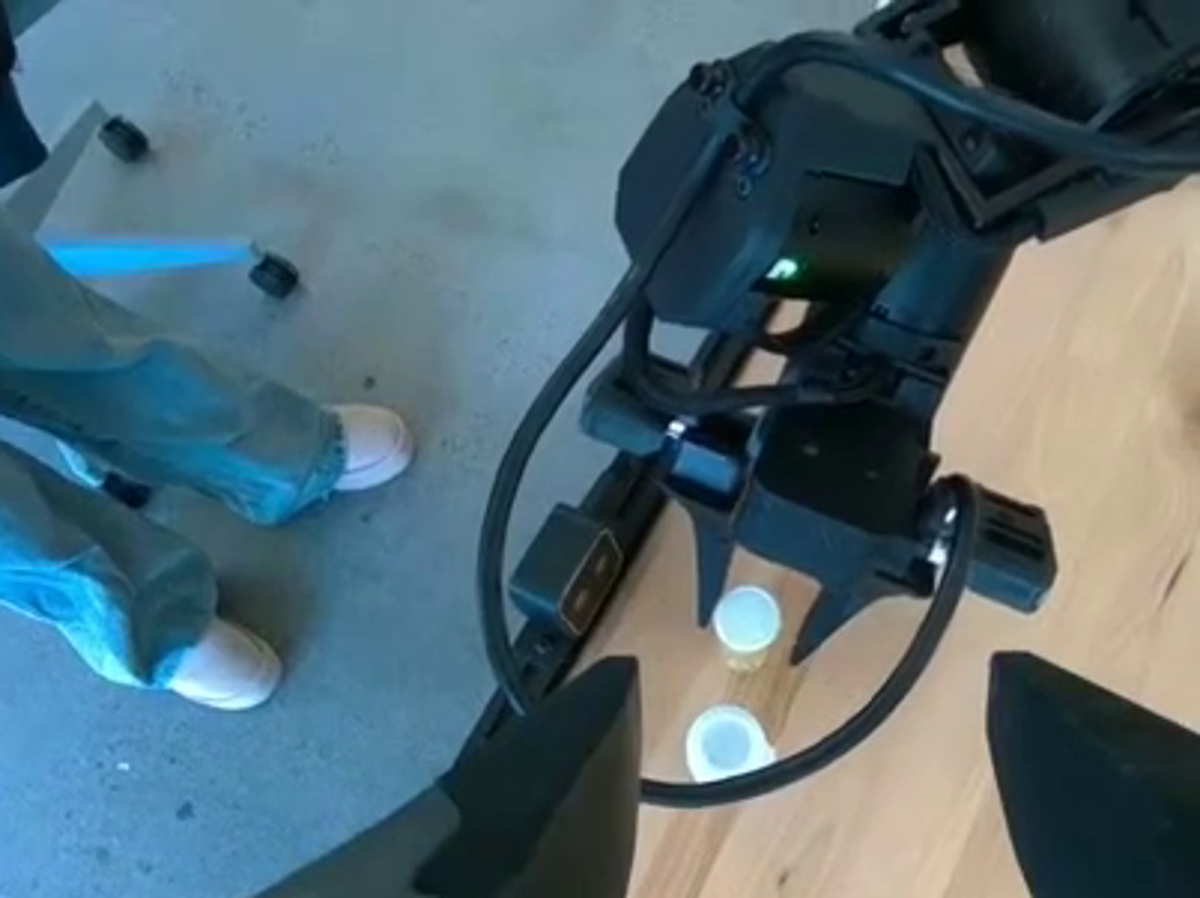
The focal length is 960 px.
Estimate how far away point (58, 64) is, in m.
1.635
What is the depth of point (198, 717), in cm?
126.5
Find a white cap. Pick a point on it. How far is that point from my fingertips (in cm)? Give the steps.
Where the fingertips would meet: pixel (813, 690), depth ≈ 10.9 cm
White cap: pixel (729, 747), depth ≈ 37.6 cm
Forward = object depth - fingertip depth = 37.6 - 10.9 = 26.7 cm
Right of the fingertips ≈ -0.7 cm
Down from the fingertips ≈ 6.8 cm
Distance = sqrt(forward^2 + right^2 + down^2) = sqrt(26.7^2 + (-0.7)^2 + 6.8^2) = 27.6 cm
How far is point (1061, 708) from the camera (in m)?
0.086
